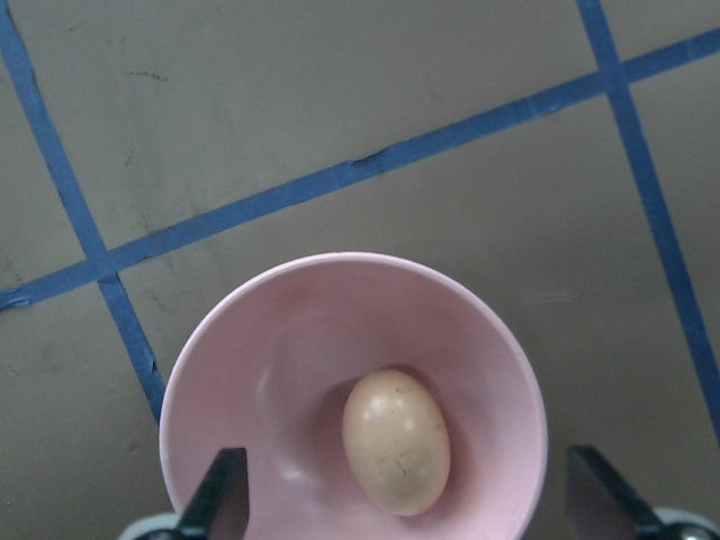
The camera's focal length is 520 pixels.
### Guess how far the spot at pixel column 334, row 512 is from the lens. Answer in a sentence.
The spot at pixel column 334, row 512 lies at roughly 22.0 cm from the camera.

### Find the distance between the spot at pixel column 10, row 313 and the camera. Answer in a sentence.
The camera depth at the spot at pixel column 10, row 313 is 23.6 cm.

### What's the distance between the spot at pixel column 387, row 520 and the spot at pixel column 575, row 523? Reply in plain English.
Straight-line distance, the spot at pixel column 387, row 520 to the spot at pixel column 575, row 523: 9.8 cm.

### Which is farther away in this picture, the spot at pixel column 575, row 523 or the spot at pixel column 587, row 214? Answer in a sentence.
Of the spot at pixel column 575, row 523 and the spot at pixel column 587, row 214, the one sitting further away is the spot at pixel column 587, row 214.

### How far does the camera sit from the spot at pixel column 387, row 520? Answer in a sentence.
The camera sees the spot at pixel column 387, row 520 at a depth of 21.8 cm.

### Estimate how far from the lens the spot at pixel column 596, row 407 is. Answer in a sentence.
The z-distance from the camera to the spot at pixel column 596, row 407 is 23.5 cm.

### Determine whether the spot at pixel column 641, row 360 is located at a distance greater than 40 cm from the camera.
No.

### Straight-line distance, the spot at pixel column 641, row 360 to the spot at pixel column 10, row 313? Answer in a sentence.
The vector from the spot at pixel column 641, row 360 to the spot at pixel column 10, row 313 has a length of 28.6 cm.

